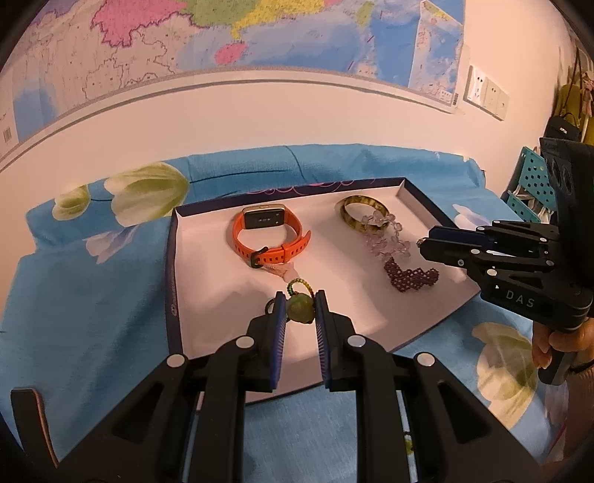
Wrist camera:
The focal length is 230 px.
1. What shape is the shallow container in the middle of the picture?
Rectangular
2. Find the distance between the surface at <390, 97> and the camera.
29.2 cm
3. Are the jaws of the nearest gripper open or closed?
Partly open
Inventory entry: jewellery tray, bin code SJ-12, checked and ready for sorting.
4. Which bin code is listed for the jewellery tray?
The jewellery tray's bin code is SJ-12.
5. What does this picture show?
A gripper reaches over a shallow white box holding a smartwatch-style band and several pieces of jewellery, set on a blue floral cloth below a wall map.
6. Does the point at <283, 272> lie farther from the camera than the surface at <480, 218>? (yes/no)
No
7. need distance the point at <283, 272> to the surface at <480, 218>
35.2 cm
